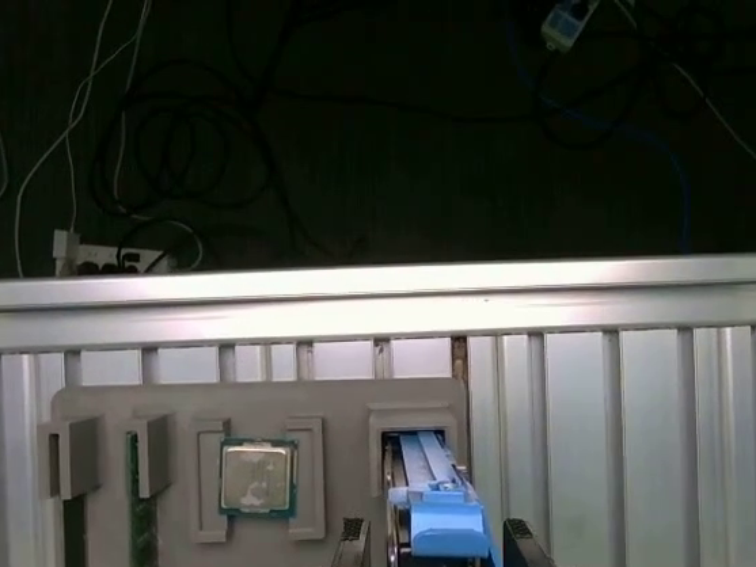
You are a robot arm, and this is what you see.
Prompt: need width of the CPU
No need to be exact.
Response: 36 mm

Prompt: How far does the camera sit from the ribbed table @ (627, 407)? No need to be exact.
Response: 280 mm

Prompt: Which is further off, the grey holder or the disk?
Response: The grey holder

